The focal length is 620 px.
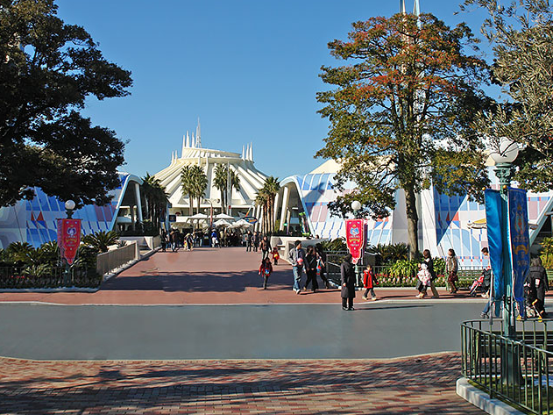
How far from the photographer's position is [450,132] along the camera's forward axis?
22.8m

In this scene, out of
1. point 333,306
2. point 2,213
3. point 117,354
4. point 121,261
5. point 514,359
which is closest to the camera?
point 514,359

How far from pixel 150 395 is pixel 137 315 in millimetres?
7386

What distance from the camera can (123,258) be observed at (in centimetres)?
2988

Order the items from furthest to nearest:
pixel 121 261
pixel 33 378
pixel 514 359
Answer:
pixel 121 261 → pixel 33 378 → pixel 514 359

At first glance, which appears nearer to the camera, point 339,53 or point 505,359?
point 505,359

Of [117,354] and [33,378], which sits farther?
[117,354]

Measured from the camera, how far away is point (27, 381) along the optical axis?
816cm

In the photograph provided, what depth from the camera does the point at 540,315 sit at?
47.9 ft

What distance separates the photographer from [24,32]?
20.0 metres

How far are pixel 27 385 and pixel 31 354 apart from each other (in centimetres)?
244

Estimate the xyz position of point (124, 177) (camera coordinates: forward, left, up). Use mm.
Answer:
(56677, 14125, 2777)

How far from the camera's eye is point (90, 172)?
71.4 feet

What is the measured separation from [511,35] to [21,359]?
8.99 m

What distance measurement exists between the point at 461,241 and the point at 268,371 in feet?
99.6

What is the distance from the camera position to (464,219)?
38.0 meters

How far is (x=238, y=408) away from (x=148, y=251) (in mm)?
39363

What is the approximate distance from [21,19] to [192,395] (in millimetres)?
16502

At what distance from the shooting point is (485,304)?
17754mm

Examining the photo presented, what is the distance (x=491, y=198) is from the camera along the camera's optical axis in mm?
8195

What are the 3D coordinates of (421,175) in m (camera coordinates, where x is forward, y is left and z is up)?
(22.88, -5.20, 1.17)

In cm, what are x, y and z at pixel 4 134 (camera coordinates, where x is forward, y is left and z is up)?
(2109, 959, 257)

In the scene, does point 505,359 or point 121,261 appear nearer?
point 505,359
